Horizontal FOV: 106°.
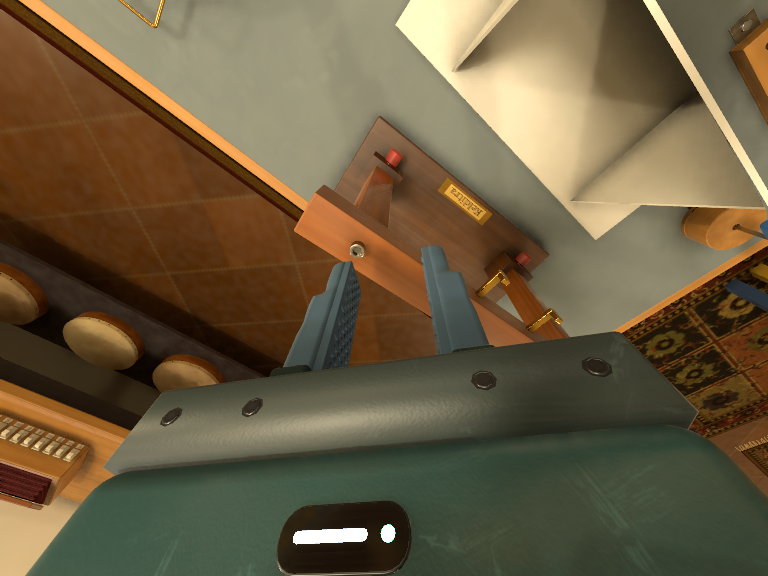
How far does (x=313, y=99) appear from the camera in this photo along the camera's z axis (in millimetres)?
384

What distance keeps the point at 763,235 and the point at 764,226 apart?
4.2cm

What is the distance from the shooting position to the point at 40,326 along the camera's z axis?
1.329 meters

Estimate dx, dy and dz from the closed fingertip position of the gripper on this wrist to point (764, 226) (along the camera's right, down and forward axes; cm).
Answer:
(45.0, -6.4, 19.1)

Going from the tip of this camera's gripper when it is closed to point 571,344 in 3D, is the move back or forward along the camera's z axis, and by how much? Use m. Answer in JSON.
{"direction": "back", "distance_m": 0.093}

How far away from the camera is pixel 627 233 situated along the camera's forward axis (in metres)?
0.458

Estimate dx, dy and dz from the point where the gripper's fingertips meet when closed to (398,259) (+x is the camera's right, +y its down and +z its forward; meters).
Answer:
(0.007, -0.010, 0.039)

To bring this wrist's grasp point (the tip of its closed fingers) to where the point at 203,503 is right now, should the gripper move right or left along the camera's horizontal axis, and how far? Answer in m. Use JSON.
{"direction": "left", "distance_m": 0.033}

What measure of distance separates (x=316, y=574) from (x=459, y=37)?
1.524 ft

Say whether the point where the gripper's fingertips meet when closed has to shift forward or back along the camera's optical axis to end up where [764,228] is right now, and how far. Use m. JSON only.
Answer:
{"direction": "forward", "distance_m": 0.191}

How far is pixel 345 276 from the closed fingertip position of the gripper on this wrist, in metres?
0.027

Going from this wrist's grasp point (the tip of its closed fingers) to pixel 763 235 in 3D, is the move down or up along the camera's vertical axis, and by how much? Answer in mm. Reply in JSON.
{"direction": "up", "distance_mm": 58}

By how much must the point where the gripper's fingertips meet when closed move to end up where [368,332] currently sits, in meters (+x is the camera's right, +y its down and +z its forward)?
(-0.087, 0.252, 1.415)

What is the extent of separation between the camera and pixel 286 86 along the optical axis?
378mm

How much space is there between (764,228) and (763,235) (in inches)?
1.63

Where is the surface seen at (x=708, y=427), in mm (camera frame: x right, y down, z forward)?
(2066, 888, 1834)

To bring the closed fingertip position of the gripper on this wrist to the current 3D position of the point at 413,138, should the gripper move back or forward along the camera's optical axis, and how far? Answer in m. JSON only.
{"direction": "forward", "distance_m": 0.250}

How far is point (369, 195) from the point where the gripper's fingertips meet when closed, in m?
0.114

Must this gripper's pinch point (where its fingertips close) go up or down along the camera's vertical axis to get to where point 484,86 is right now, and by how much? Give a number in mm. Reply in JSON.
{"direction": "up", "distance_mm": 247}
